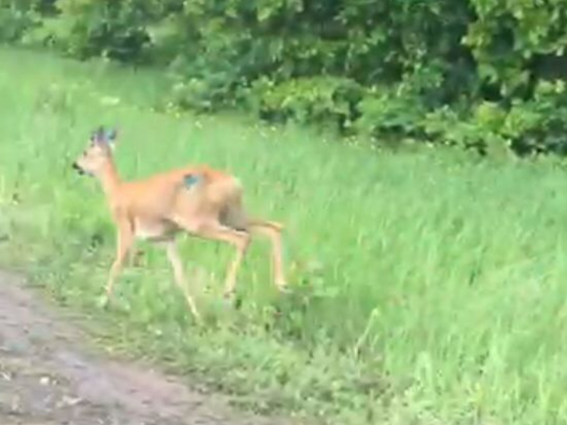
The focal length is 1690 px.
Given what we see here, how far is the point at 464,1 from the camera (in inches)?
668

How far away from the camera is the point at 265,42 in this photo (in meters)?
18.4

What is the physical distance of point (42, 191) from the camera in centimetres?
1098

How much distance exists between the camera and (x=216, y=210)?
8.28 metres

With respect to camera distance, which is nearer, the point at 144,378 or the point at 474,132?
the point at 144,378

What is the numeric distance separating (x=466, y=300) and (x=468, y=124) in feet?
27.4

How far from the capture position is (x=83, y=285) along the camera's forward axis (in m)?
8.86

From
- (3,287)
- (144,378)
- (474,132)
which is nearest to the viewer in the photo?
(144,378)

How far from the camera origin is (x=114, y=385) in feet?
23.8

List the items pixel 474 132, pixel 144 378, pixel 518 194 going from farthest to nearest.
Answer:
pixel 474 132, pixel 518 194, pixel 144 378

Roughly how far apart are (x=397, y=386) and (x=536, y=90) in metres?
9.29

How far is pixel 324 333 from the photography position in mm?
7871

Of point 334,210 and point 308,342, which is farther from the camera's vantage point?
point 334,210

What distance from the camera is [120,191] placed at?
8.58 meters

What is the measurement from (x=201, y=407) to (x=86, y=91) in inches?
465

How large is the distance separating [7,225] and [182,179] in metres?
2.30

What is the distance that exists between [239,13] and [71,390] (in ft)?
38.4

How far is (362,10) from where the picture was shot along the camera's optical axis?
1758cm

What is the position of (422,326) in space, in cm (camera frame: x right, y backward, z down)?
(64, -777, 53)

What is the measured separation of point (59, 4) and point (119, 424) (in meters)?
16.8

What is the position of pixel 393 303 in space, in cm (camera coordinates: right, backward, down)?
(53, -814, 44)

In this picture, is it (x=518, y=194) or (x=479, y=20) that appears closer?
(x=518, y=194)

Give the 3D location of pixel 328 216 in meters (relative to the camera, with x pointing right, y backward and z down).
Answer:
(0.27, -10.15, 0.02)
